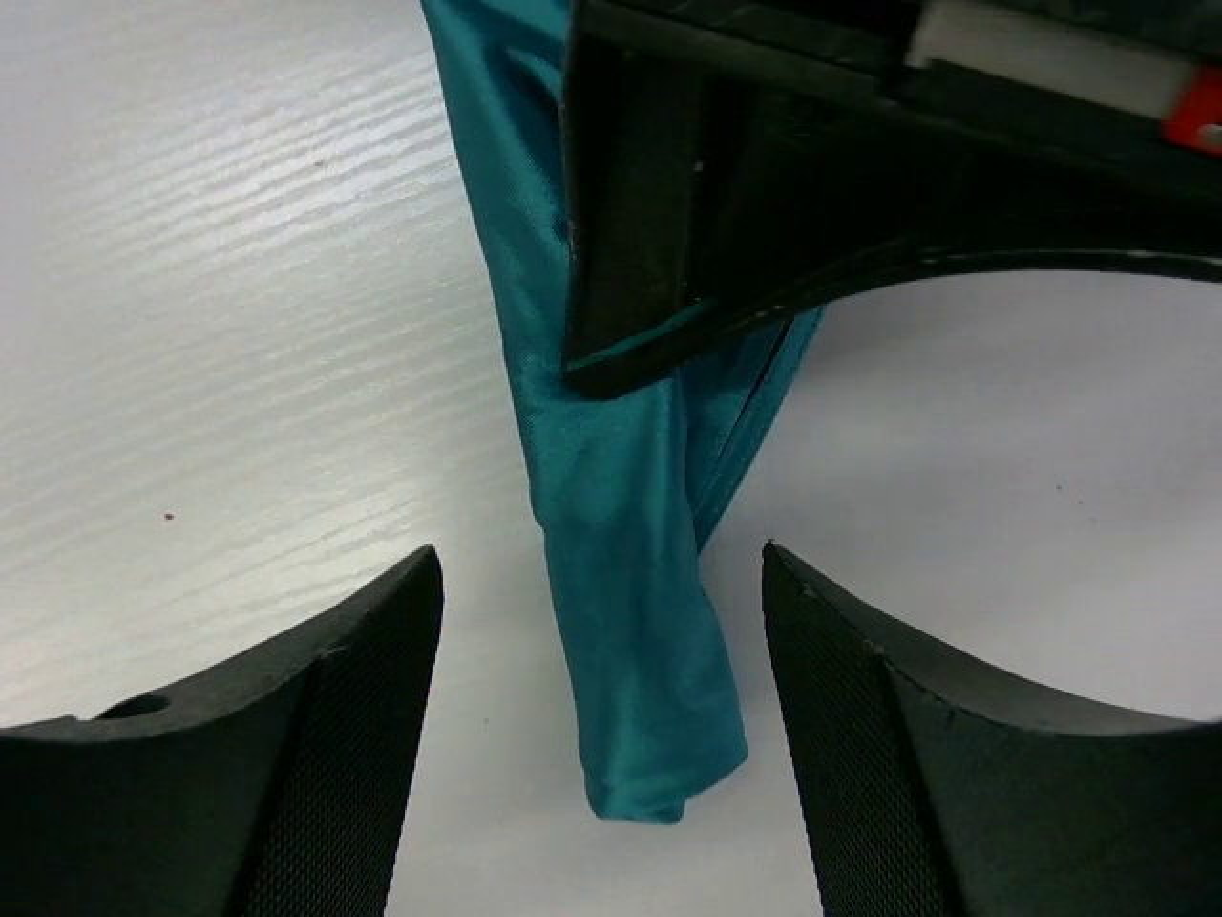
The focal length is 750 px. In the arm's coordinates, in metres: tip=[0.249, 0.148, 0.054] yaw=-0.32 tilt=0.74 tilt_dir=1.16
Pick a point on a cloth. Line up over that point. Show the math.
Cloth: pixel (638, 472)
Spot straight below the gripper: (589, 534)
Offset right in the picture ≈ 0.012 m
Offset up in the picture ≈ 0.015 m
Picture right, in the arm's axes = (cos(yaw), sin(yaw)) = (cos(-0.32), sin(-0.32)) = (0.949, -0.315)
Picture up, in the arm's axes = (-sin(yaw), cos(yaw)) = (0.315, 0.949)
Move = offset right × picture right + offset up × picture up = 0.012 × (0.949, -0.315) + 0.015 × (0.315, 0.949) = (0.016, 0.010) m
Target = tip + move = (0.249, 0.148) + (0.016, 0.010) = (0.265, 0.158) m
Length of the move = √(0.016² + 0.010²) = 0.019 m
Lined up before the move (within 0.02 m)? 0.019 < 0.02, so yes
